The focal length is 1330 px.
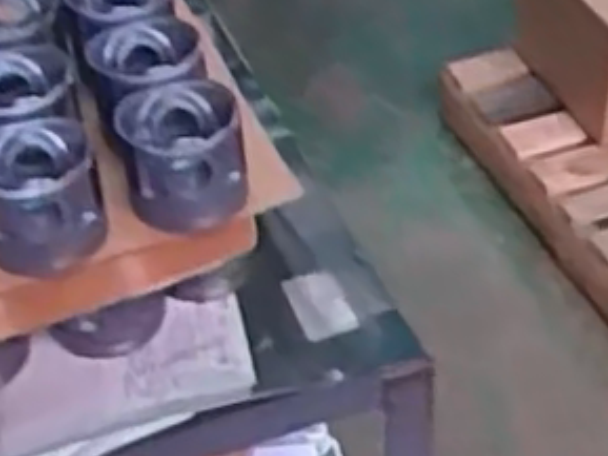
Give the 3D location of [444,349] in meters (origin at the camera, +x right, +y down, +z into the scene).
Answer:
(0.213, 0.184, 2.007)

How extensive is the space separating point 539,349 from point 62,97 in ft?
3.979

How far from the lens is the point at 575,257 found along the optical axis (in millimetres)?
2016

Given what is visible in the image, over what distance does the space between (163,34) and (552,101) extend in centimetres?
136.6

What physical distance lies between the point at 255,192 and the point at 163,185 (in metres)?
0.087

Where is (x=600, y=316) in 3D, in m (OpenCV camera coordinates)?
(0.438, 0.131, 1.953)

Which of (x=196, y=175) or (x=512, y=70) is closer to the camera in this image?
(x=196, y=175)

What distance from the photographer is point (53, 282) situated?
2.908 ft

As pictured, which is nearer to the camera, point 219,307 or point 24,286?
point 24,286

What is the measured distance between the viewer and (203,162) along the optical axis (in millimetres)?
887

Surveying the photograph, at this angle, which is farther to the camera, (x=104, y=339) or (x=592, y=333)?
(x=592, y=333)

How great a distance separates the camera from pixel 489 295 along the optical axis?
6.757 ft

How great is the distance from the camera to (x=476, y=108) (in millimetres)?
2245

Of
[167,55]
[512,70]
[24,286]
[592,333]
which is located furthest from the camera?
[512,70]

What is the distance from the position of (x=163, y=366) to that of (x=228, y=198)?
0.131m

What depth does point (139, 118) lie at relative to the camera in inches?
36.66

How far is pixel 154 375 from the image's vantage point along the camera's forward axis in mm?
940

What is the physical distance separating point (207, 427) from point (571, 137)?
136.9 centimetres

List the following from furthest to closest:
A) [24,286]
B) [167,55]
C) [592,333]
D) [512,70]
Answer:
[512,70]
[592,333]
[167,55]
[24,286]

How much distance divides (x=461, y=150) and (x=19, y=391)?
146.1 centimetres

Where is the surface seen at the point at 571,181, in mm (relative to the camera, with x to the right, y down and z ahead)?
(430, -74, 2126)

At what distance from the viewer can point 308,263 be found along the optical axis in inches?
39.49

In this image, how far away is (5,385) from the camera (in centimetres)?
93.0
